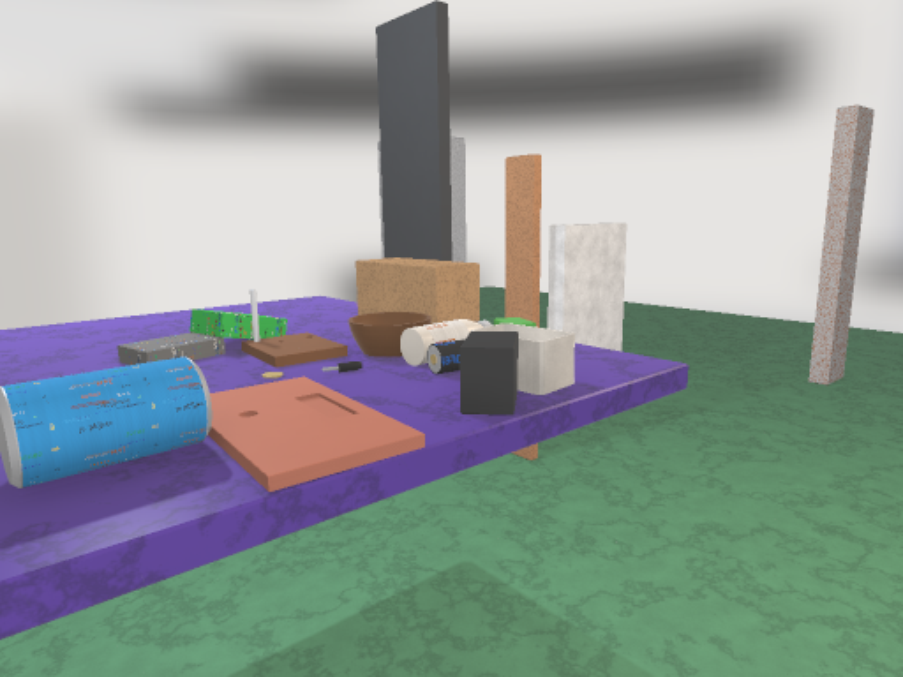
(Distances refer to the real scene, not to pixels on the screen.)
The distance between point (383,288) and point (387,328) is 197 millimeters.
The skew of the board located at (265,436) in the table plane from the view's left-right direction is 53 deg.
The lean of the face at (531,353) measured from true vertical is 0 deg.
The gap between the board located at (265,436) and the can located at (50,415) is 5 millimeters.
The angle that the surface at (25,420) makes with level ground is 59 deg.
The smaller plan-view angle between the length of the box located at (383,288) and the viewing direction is 41 deg.
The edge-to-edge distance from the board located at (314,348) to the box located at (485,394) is 214 millimeters.
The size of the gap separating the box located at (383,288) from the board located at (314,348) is 123 millimeters.
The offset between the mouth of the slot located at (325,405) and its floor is 4 millimeters.
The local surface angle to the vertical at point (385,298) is 0 deg.
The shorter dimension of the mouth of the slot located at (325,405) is 24 millimeters.
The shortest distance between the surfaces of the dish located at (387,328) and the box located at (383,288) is 27 millimeters.
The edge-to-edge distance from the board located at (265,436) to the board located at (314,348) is 96 millimeters.
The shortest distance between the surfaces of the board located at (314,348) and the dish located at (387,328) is 12 millimeters.
